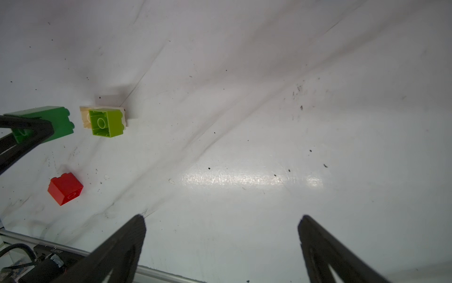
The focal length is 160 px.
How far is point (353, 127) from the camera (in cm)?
15.7
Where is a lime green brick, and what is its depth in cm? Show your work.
Location: (107, 126)
Edges: (105, 108), (108, 137)
Span in pixels = √((108 - 105)² + (137 - 108)²) = 29 px
Physical span ≈ 3.6 cm
Depth = focal length × physical span / span in pixels = 160 × 3.6 / 29 = 19.9 cm
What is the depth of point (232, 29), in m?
0.169
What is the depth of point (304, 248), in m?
0.091
